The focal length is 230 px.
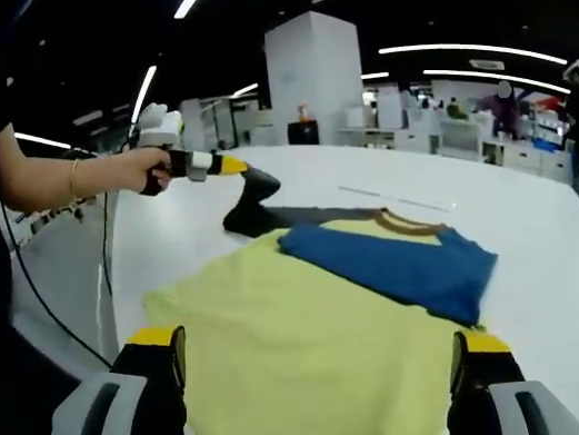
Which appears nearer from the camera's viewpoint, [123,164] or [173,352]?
[173,352]

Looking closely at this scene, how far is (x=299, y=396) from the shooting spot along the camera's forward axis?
0.489 ft

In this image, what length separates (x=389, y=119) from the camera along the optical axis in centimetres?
224.1

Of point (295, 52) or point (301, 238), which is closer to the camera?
point (301, 238)

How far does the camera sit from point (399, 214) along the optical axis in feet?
1.37

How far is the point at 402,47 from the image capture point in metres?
3.59

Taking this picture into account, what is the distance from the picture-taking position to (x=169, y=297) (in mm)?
285

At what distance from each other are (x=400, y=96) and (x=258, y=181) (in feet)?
7.93

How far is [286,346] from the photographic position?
0.20 metres

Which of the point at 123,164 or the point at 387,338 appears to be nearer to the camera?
the point at 387,338

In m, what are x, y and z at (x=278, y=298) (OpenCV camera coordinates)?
(-0.014, 0.094, 0.264)

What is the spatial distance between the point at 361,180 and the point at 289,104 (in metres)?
2.84

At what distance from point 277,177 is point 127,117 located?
19.734 feet

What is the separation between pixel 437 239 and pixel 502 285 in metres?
0.13

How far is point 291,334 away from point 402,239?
223 mm

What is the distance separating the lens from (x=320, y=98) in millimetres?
2682

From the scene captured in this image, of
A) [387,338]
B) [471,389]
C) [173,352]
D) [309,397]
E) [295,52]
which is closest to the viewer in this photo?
[471,389]

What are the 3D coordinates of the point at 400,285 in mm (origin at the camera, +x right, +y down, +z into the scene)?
(126, 78, 240)

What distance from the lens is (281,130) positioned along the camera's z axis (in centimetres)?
330.6

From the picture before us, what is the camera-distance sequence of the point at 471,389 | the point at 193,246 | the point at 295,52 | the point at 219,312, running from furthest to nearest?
the point at 295,52 → the point at 193,246 → the point at 219,312 → the point at 471,389

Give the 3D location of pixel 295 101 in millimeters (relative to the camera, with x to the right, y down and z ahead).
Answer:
(47, -1582, 2961)

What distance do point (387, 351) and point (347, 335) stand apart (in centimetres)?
4.2

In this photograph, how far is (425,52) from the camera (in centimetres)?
414.6
